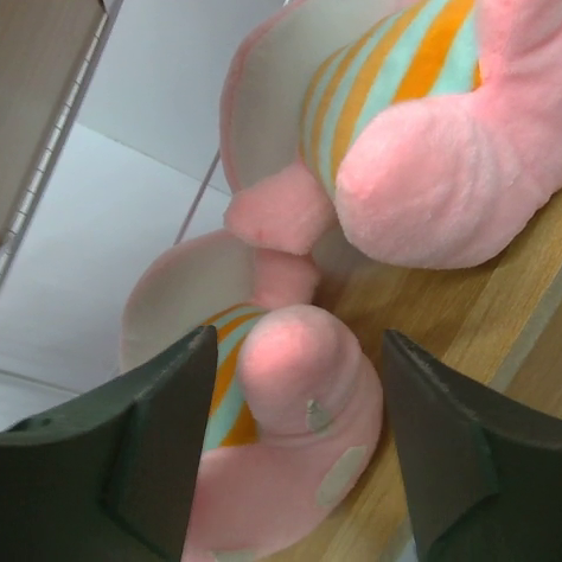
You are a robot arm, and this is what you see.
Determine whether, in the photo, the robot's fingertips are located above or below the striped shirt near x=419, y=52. below
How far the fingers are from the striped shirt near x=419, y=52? 90 millimeters
